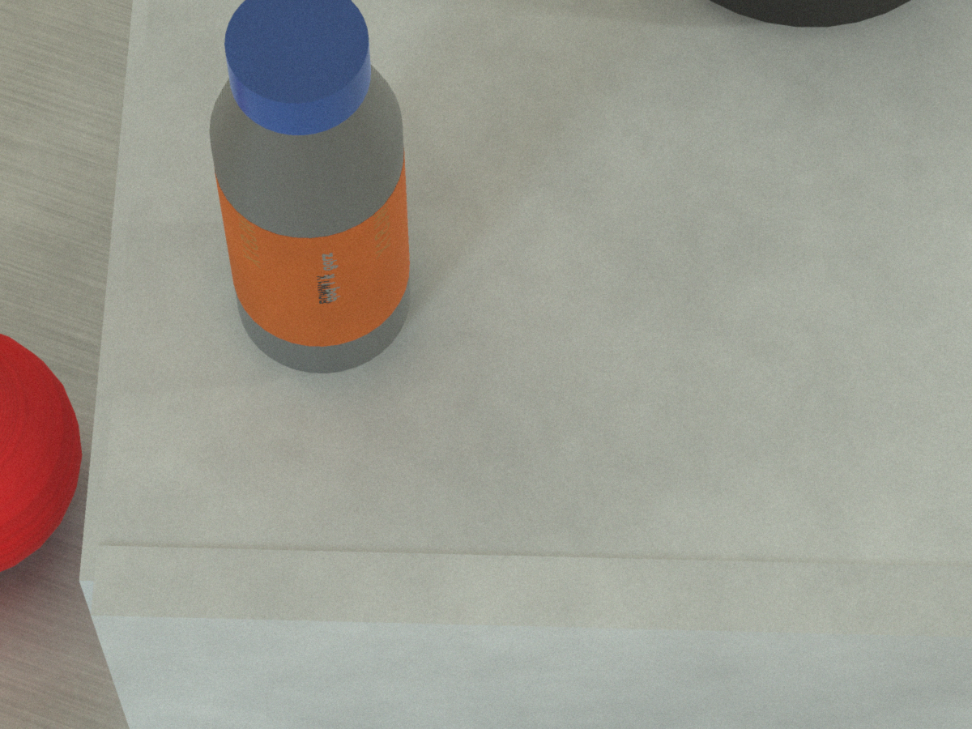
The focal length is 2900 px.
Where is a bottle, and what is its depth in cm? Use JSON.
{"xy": [312, 185], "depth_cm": 62.0}
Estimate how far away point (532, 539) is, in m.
0.680
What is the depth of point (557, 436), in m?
0.691
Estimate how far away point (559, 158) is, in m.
0.724
